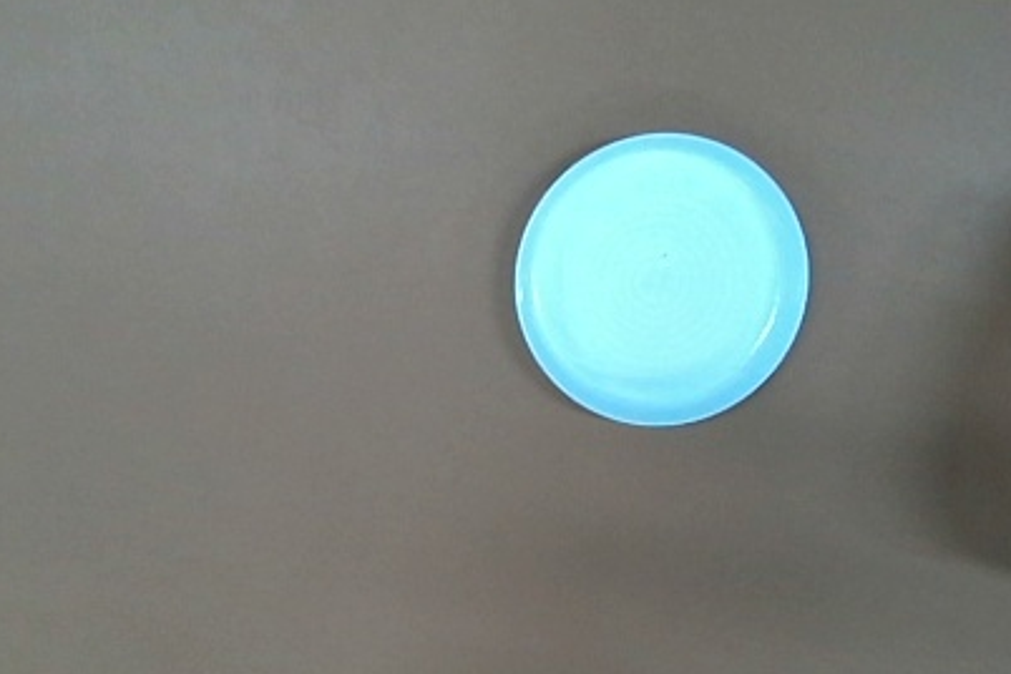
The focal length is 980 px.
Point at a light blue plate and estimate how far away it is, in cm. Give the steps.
Position in the image: (662, 272)
Edges: (516, 279), (808, 279)
Apparent size = 808 − 516 = 292 px
True size ≈ 18.5 cm
Distance = focal length × true size / apparent size = 980 × 18.5 / 292 = 62.1 cm
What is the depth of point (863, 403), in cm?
64.7
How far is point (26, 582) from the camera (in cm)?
70.2
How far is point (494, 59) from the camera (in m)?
0.619
